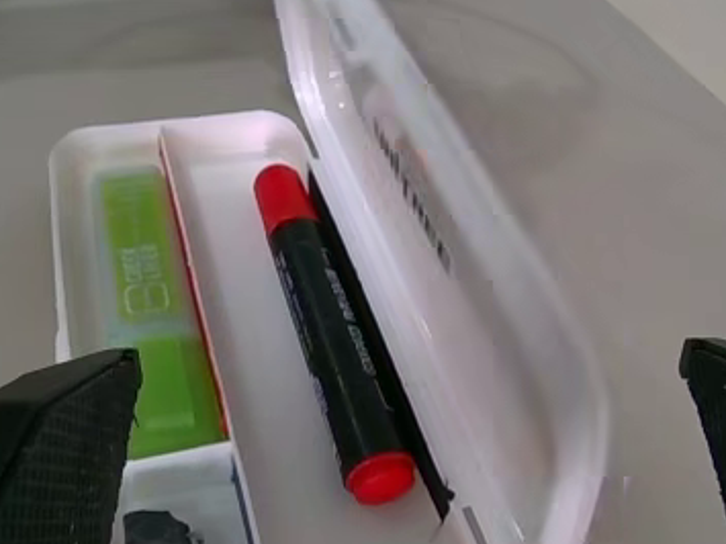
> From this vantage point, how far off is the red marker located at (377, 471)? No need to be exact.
Approximately 19cm
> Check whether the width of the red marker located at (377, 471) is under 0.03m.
Yep
